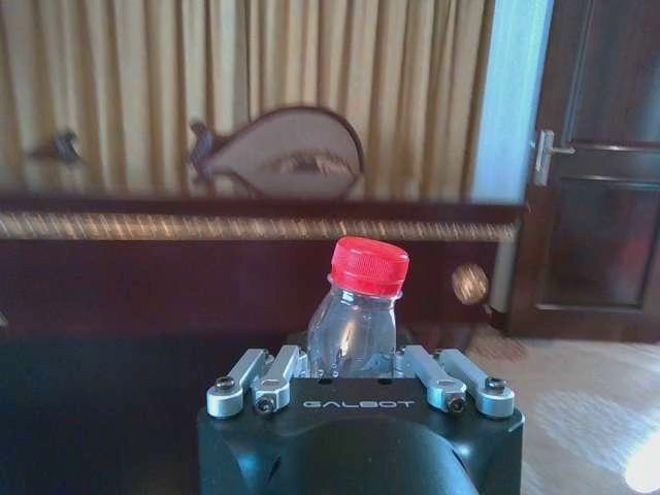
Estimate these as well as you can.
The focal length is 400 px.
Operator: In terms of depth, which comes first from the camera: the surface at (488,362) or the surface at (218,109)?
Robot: The surface at (488,362)
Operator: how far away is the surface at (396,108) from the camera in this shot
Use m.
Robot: Roughly 2.56 meters
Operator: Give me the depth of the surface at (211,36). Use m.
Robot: Roughly 2.21 meters
